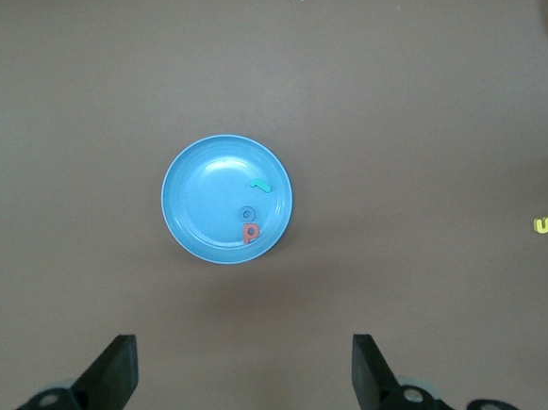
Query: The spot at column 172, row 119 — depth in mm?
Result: Measured from the camera, the spot at column 172, row 119 is 557 mm away.
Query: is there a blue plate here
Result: Yes
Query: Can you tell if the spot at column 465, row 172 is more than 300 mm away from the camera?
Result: Yes
